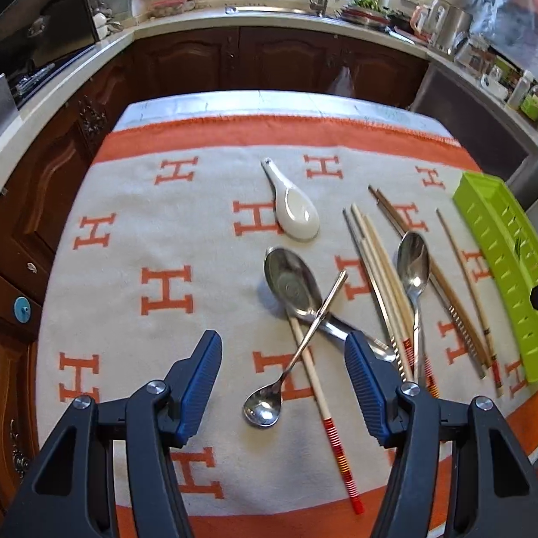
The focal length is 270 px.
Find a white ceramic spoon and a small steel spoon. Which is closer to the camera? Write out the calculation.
White ceramic spoon: pixel (296, 213), depth ≈ 24.5 cm
Small steel spoon: pixel (264, 405), depth ≈ 17.3 cm
Depths: 17.3 < 24.5
Answer: small steel spoon
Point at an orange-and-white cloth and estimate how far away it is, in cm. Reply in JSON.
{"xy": [117, 254], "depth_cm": 21.7}
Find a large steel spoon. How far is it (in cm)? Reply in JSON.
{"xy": [292, 284], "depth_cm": 20.7}
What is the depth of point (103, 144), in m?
0.297
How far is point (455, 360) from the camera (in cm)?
20.2
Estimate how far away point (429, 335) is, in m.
0.214
